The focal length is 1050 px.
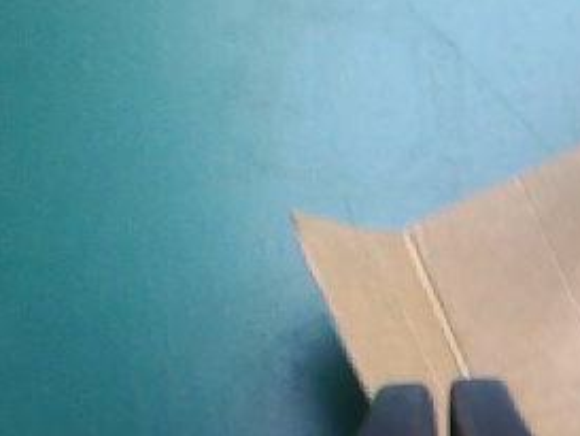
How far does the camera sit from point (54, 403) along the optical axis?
0.38 m

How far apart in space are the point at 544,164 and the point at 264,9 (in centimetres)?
12.7

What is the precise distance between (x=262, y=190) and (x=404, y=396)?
0.29m

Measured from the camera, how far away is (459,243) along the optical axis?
38.7 centimetres

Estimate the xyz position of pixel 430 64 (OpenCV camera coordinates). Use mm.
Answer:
(55, -61, 412)

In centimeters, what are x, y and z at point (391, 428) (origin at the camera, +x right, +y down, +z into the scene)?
(1.0, 2.1, 10.4)

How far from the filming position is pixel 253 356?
0.38 m

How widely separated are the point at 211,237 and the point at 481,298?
0.333 feet

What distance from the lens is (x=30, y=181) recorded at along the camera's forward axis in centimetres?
40.0

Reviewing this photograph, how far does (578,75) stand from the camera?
410 millimetres

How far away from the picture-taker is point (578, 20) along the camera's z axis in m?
0.42

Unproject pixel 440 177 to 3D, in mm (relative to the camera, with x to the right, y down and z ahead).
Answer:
(58, -15, 399)

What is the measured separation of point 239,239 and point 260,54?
0.246 feet

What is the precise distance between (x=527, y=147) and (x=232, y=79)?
0.12 m

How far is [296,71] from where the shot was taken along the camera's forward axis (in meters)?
0.41

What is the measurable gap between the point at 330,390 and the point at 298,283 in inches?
1.59

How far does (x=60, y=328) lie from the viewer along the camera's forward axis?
38.5 cm

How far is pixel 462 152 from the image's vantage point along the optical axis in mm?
402
